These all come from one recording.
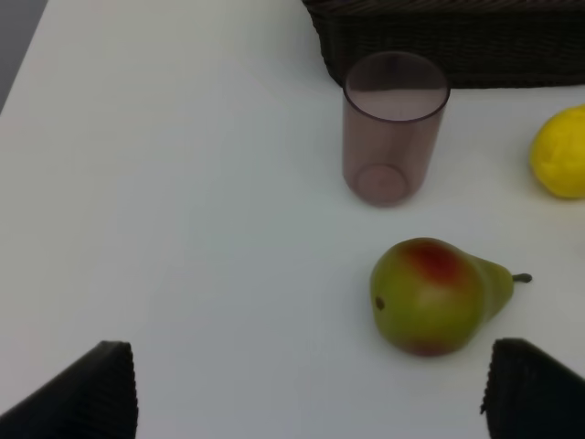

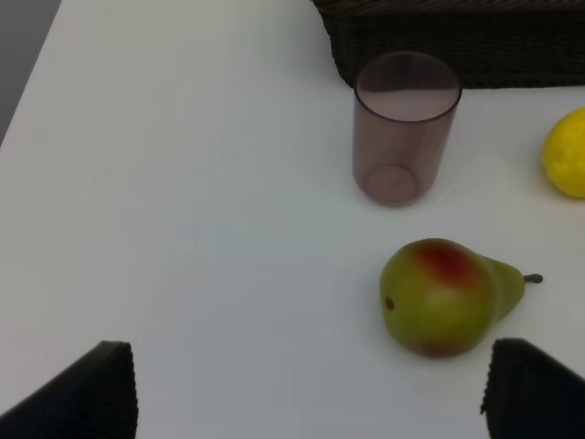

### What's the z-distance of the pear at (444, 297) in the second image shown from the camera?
10.8 inches

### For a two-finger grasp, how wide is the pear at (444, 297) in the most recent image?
2.4 inches

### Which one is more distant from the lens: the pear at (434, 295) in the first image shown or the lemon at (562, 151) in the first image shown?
the lemon

